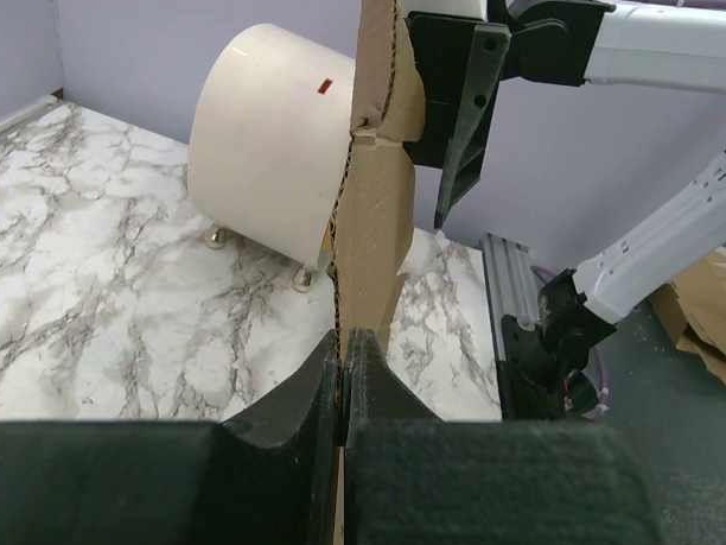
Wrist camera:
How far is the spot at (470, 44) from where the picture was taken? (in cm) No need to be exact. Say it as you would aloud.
Twenty-nine centimetres

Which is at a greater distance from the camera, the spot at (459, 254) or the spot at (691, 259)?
The spot at (459, 254)

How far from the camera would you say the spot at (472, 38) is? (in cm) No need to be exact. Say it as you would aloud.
Twenty-nine centimetres

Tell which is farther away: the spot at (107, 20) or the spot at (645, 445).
The spot at (107, 20)

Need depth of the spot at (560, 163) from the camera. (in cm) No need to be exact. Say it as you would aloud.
Seventy-three centimetres

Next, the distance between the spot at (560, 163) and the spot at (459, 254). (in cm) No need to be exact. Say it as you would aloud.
Twenty-one centimetres

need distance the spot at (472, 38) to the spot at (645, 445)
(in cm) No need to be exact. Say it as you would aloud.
Fifty-six centimetres

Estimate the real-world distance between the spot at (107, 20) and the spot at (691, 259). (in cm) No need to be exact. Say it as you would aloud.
Eighty-two centimetres

